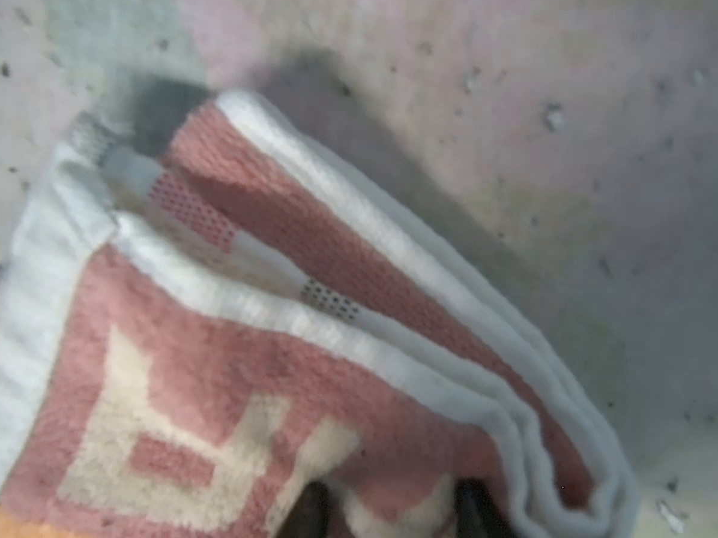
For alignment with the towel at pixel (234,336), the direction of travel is left.
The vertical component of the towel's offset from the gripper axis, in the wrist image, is 4.3cm up.
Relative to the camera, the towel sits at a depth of 7.6cm.
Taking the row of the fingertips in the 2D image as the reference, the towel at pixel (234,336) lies above it.
